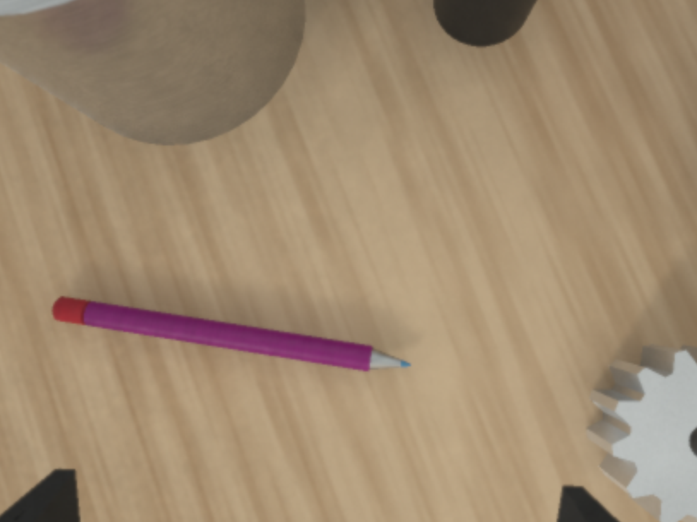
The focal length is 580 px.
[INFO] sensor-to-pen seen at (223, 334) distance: 16.5 cm.
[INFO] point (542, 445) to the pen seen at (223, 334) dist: 9.5 cm.
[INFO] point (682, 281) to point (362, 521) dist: 11.3 cm.
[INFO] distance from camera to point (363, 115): 17.4 cm.
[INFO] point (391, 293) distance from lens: 17.1 cm.
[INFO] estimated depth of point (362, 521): 16.8 cm.
